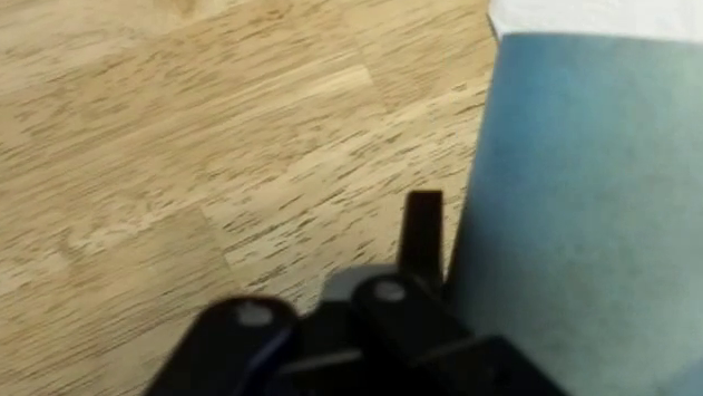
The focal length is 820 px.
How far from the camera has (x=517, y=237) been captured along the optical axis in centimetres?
13.3

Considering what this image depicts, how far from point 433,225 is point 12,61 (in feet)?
0.73

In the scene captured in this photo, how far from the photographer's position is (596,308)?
125 mm

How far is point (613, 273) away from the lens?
0.12m

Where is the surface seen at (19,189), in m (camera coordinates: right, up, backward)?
(-0.116, 0.004, -0.311)

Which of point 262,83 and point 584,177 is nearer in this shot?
point 584,177

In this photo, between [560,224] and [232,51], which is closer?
[560,224]

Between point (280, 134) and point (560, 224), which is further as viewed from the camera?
point (280, 134)

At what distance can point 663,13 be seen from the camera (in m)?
0.36

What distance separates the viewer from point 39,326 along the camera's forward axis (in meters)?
0.31

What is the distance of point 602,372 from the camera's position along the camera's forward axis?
0.12 meters

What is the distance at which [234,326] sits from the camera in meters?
0.12

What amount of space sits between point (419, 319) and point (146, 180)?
221 millimetres

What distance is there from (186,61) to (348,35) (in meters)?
0.06

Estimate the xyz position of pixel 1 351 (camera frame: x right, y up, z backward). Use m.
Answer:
(-0.119, -0.052, -0.308)

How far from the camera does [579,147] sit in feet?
0.42

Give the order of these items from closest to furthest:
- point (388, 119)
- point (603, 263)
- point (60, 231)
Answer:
point (603, 263), point (60, 231), point (388, 119)

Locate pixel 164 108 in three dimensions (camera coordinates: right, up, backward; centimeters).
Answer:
(-7.0, 3.4, -32.0)

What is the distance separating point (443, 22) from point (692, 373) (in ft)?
0.79

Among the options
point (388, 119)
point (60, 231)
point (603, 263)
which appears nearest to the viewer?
point (603, 263)

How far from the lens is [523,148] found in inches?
5.29

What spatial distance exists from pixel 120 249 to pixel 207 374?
21.9 cm

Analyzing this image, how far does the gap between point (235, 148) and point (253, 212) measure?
0.084ft
